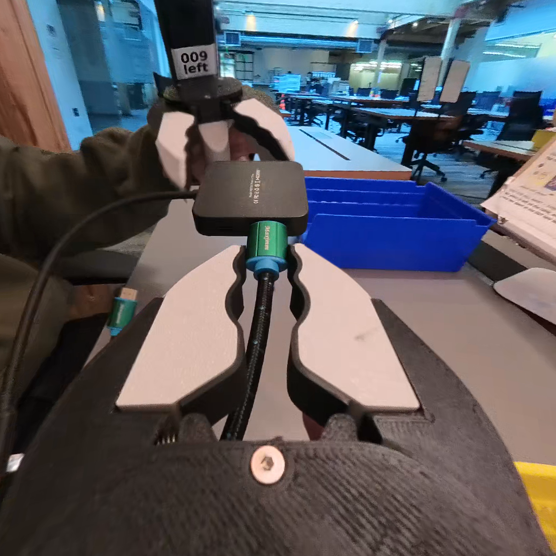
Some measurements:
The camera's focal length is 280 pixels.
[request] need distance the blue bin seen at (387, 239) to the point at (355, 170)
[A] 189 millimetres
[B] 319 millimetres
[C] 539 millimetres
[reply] C
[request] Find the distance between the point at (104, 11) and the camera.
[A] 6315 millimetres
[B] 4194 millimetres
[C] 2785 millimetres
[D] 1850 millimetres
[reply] B
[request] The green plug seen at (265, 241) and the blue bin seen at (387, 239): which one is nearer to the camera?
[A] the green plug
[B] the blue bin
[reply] A
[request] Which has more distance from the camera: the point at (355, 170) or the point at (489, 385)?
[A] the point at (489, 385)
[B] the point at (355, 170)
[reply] B
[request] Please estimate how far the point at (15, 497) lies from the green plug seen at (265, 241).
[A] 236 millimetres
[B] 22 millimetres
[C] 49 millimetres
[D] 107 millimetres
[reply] D
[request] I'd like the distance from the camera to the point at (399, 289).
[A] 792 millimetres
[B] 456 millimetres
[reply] B
